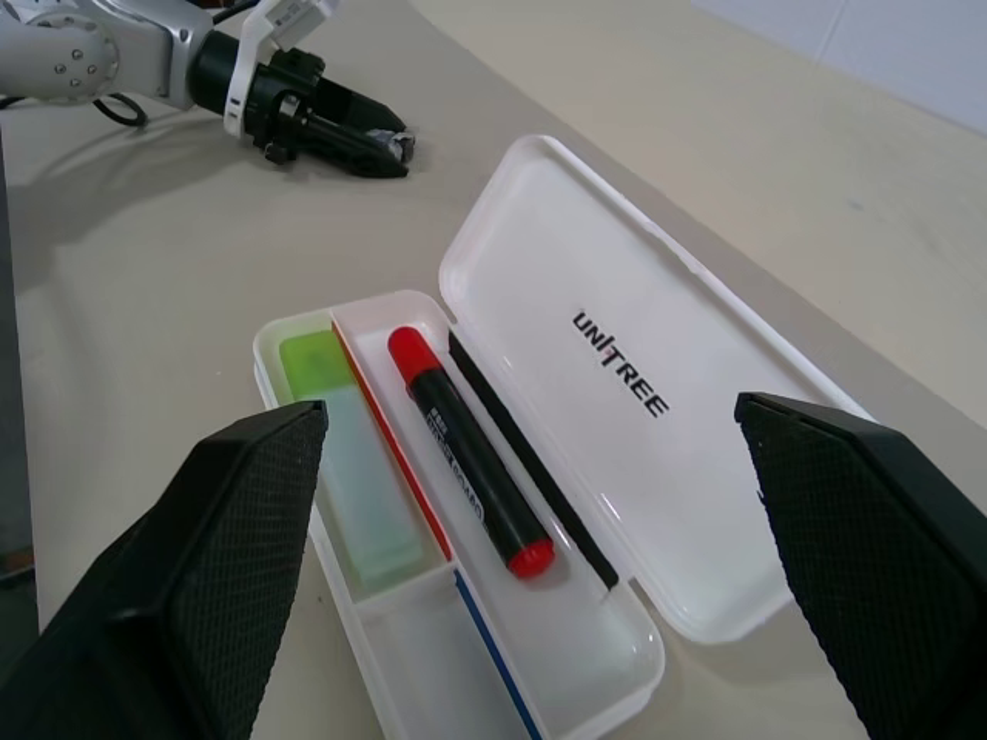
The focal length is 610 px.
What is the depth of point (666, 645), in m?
0.208
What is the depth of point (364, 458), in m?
0.249
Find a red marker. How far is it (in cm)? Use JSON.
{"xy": [512, 524], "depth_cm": 22.0}
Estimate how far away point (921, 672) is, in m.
0.063
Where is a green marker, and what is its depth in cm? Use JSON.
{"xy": [381, 535], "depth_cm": 22.8}
